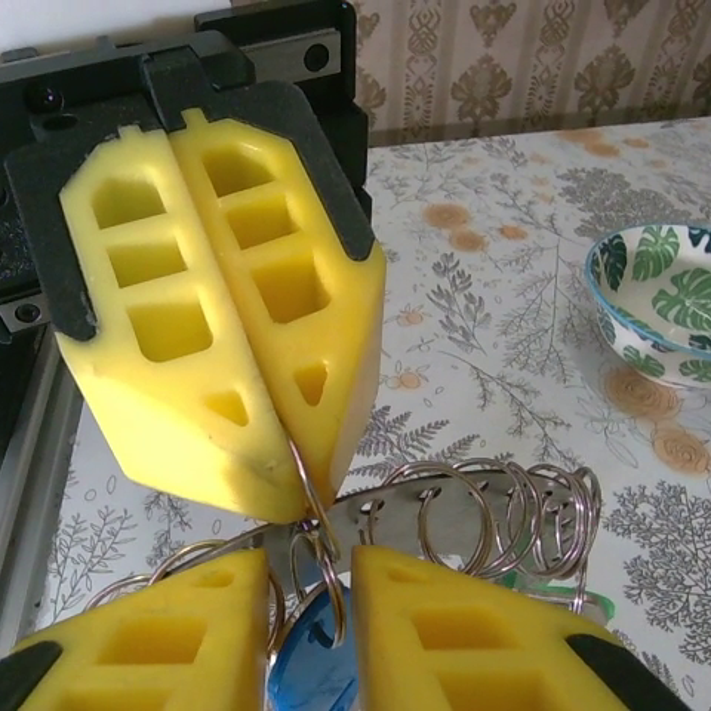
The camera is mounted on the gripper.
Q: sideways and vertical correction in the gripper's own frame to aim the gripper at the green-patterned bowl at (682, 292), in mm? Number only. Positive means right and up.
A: (237, -44)
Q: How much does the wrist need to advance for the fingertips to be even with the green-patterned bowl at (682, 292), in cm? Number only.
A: 26.9
